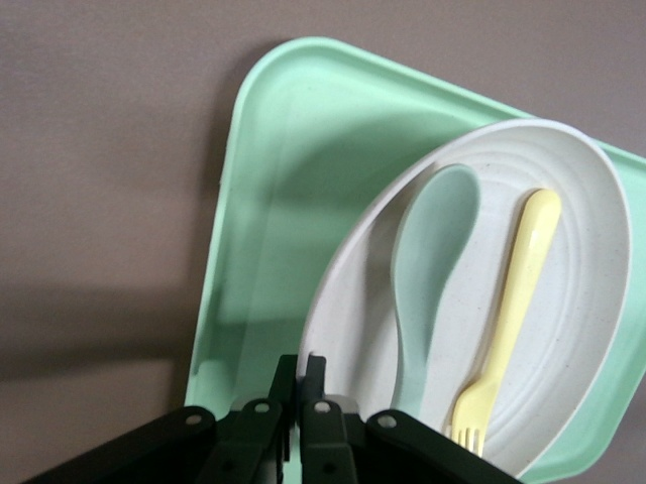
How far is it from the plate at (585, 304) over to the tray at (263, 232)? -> 0.190 meters.
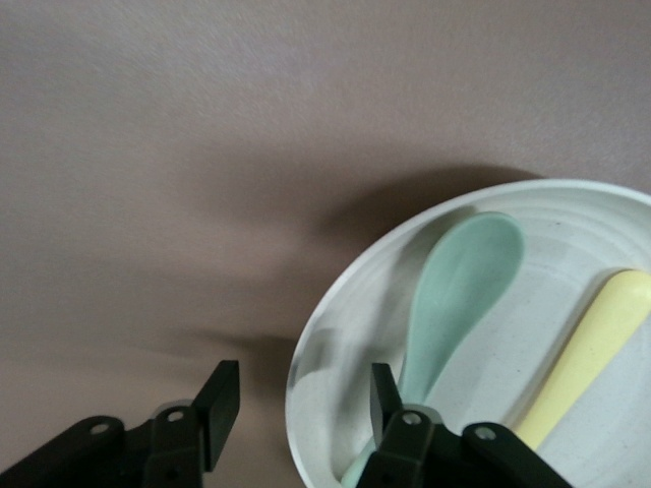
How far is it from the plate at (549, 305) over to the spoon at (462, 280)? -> 0.049 meters.
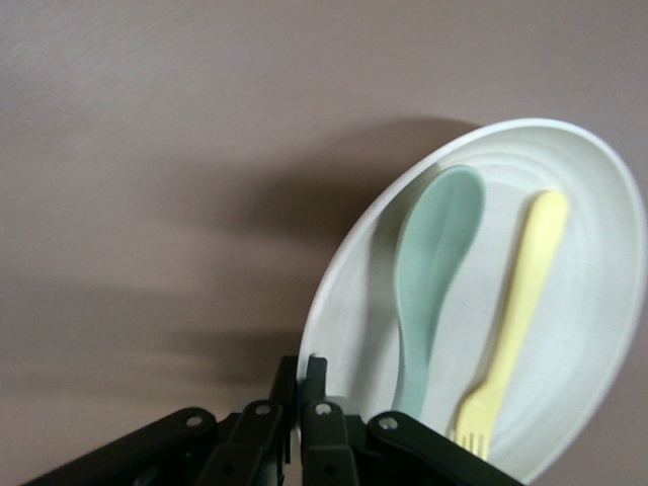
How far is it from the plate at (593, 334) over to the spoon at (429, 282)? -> 0.123 meters.
